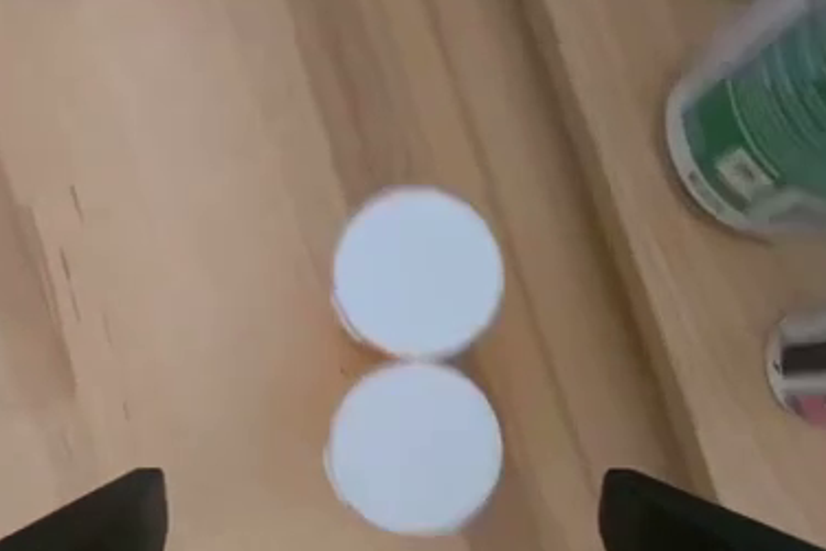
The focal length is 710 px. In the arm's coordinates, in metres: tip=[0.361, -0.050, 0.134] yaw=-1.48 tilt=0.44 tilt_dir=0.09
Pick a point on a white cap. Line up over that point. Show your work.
White cap: pixel (414, 446)
Spot straight below the gripper: (364, 469)
Offset right in the picture ~ 0.013 m
Offset up in the picture ~ 0.006 m
Picture right, in the arm's axes = (cos(yaw), sin(yaw)) = (cos(-1.48), sin(-1.48)) = (0.091, -0.996)
Picture up, in the arm's axes = (-sin(yaw), cos(yaw)) = (0.996, 0.091)
Move = offset right * picture right + offset up * picture up = 0.013 * (0.091, -0.996) + 0.006 * (0.996, 0.091) = (0.007, -0.012) m
New position = tip + move = (0.361, -0.050) + (0.007, -0.012) = (0.368, -0.062) m
Length of the move = sqrt(0.007**2 + (-0.012)**2) = 0.014 m
Lined up before moving (within 0.02 m)? 0.014 < 0.02, so yes
